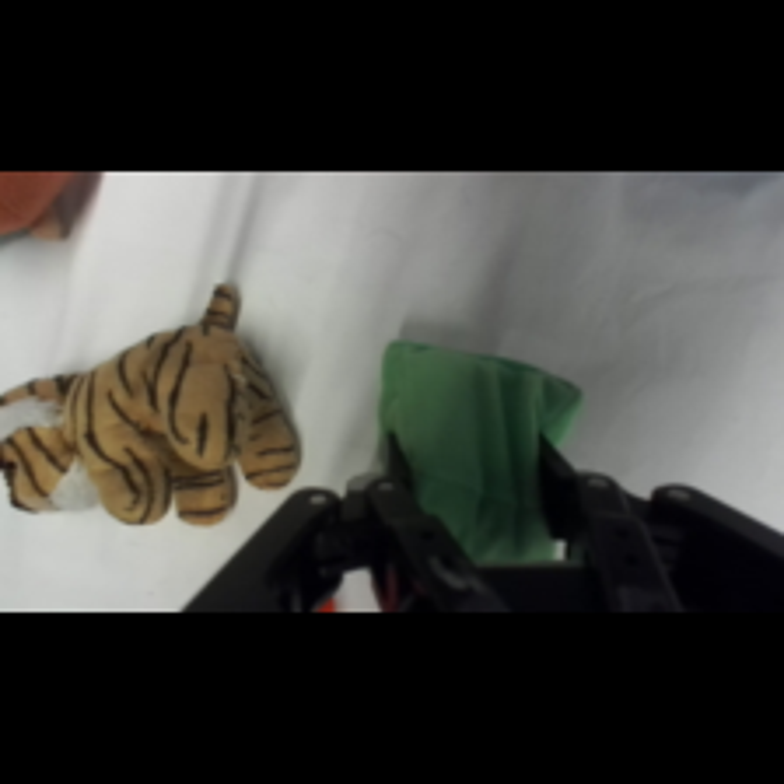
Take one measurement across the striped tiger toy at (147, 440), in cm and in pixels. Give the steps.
Real size ≈ 12.8 cm
Edge pixels: (14, 507), (268, 380)
Size in the image = √((268 − 14)² + (507 − 380)²) = 284 px
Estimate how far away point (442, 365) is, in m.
0.154
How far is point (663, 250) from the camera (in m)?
0.204
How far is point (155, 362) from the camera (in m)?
0.173
